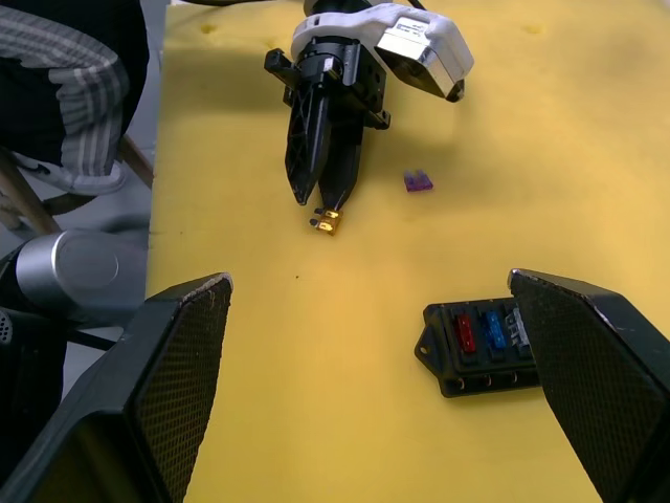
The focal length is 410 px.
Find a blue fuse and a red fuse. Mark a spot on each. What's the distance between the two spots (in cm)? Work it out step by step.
Blue fuse: pixel (494, 332), depth ≈ 20.6 cm
Red fuse: pixel (464, 329), depth ≈ 20.7 cm
Offset in the image plane ≈ 1.5 cm
Depth offset = 20.7 - 20.6 = 0.1 cm
Total distance = √(offset in the image plane² + depth offset²) = √(1.5² + 0.1²) = 1.5 cm
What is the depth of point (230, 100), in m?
0.318
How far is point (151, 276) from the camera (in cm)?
24.1
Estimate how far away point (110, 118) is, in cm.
69.0
